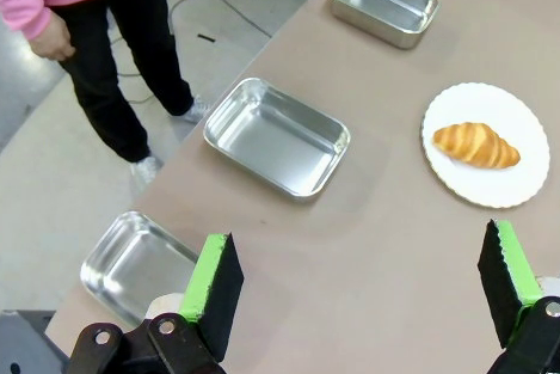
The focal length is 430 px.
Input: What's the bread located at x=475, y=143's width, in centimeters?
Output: 6.6 centimeters.
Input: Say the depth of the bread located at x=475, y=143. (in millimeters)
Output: 623 millimeters.
